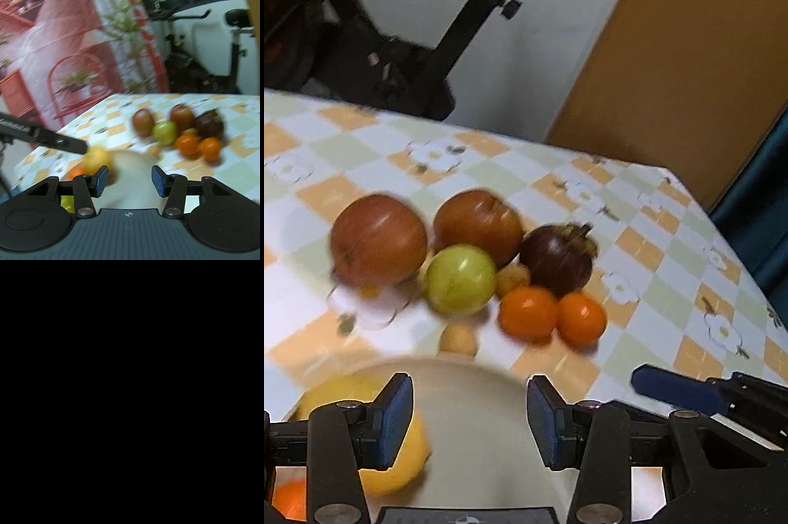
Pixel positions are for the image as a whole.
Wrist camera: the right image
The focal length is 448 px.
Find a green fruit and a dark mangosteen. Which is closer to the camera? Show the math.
Green fruit: at (461, 279), depth: about 28.4 cm
Dark mangosteen: at (557, 258), depth: about 32.1 cm
Depths: 28.4 < 32.1
Answer: green fruit
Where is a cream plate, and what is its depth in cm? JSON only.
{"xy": [477, 413], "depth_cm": 25.2}
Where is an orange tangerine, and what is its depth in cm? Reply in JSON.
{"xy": [290, 499], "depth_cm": 15.9}
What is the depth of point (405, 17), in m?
1.151
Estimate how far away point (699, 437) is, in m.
0.084
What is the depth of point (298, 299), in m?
0.271
